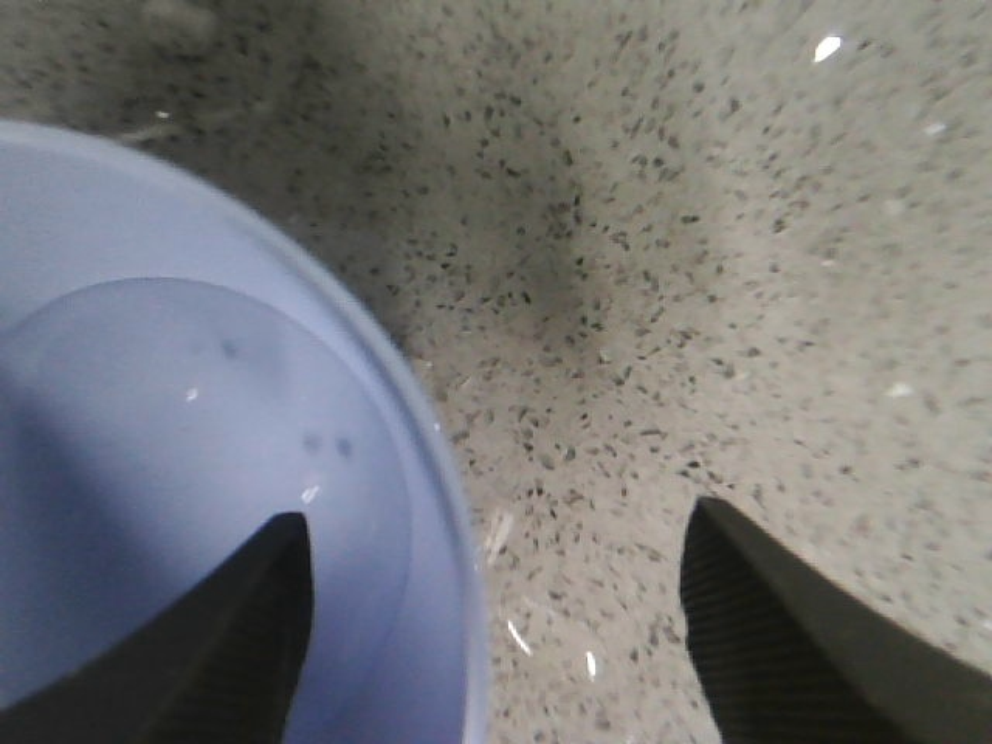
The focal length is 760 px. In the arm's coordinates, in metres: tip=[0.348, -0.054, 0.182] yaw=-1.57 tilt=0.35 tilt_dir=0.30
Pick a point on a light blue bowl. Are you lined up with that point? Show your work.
Light blue bowl: at (197, 386)
Spot straight below the gripper: (530, 486)
Gap right in the picture ≈ -0.072 m
Gap up in the picture ≈ 0.026 m
Picture right, in the arm's axes = (cos(yaw), sin(yaw)) = (cos(-1.57), sin(-1.57)) = (0.001, -1.000)
Picture up, in the arm's axes = (-sin(yaw), cos(yaw)) = (1.000, 0.001)
Move = gap right * picture right + gap up * picture up = -0.072 * (0.001, -1.000) + 0.026 * (1.000, 0.001) = (0.026, 0.072) m
New position = tip + move = (0.348, -0.054) + (0.026, 0.072) = (0.374, 0.018) m
Length of the move = sqrt(0.026^2 + 0.072^2) = 0.077 m
Lined up (within 0.02 m)? 0.077 >= 0.02, so no
